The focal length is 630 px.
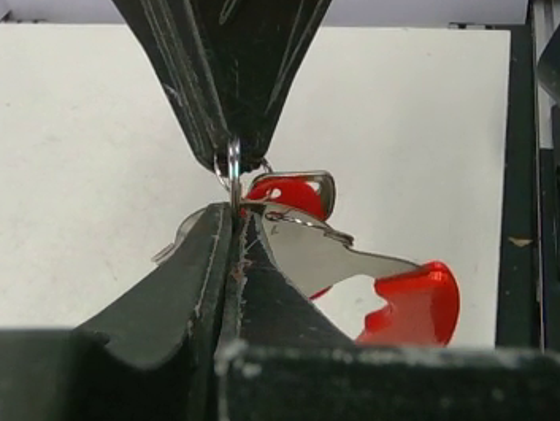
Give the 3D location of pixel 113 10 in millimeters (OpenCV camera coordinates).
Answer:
(-240, -288, 868)

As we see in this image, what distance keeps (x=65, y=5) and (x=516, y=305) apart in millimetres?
745

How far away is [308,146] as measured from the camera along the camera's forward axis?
0.59 m

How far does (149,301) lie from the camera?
0.297 ft

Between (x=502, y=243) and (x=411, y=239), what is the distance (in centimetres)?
6.7

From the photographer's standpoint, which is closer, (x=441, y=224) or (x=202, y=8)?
(x=202, y=8)

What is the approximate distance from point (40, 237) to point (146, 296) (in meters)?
0.50

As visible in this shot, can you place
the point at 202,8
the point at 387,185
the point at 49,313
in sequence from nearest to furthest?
the point at 202,8 < the point at 49,313 < the point at 387,185

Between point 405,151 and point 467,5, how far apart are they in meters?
0.28

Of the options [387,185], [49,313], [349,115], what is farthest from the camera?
[349,115]

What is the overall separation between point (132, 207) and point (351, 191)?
0.644 feet

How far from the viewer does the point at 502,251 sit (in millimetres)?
479

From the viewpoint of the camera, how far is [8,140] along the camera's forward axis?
2.180ft

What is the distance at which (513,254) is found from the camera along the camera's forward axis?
1.562 feet

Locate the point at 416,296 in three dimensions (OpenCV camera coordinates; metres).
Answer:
(0.038, 0.023, 0.178)

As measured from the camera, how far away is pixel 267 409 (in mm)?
32

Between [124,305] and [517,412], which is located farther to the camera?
[124,305]

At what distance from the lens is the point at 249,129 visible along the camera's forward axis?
157 millimetres

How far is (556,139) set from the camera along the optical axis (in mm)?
538

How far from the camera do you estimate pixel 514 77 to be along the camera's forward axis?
2.023 feet

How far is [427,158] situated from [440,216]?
2.76 inches

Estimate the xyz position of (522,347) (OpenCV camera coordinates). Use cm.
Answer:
(16.0, 8.9, 42.7)

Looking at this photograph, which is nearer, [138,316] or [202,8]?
[138,316]
